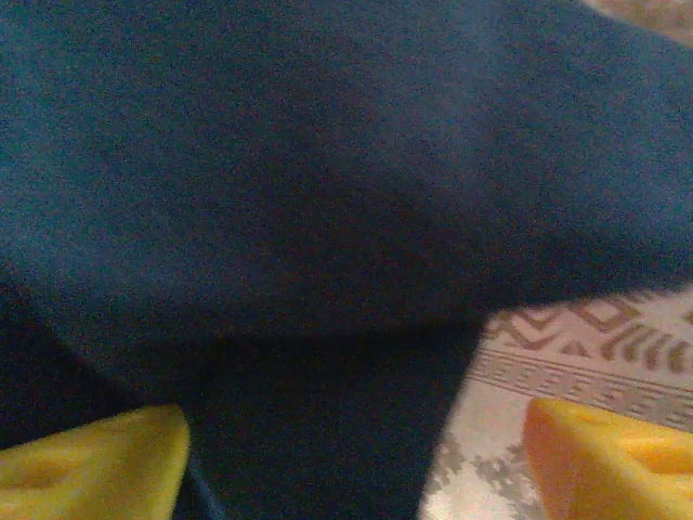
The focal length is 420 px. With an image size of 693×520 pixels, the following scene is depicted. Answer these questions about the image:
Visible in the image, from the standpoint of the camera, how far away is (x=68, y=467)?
69 millimetres

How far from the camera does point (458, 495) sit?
0.173 metres

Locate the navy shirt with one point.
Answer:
(325, 196)

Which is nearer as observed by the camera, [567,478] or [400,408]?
[567,478]

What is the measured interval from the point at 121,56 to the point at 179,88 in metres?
0.012

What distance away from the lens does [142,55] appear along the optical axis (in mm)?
78

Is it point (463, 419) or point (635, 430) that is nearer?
point (635, 430)

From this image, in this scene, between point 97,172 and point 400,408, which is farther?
point 400,408

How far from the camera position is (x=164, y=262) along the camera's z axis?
7.7cm

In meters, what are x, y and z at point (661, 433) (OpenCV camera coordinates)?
(0.054, 0.030, 0.072)

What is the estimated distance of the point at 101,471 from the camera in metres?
0.065

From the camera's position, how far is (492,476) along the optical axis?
0.536ft

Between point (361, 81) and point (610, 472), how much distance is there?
0.079m

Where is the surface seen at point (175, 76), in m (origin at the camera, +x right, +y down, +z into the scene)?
(-0.033, -0.034, 0.079)

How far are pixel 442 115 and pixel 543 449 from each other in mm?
71

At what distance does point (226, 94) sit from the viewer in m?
0.079

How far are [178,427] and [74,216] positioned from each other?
49 mm

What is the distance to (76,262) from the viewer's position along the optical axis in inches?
2.93
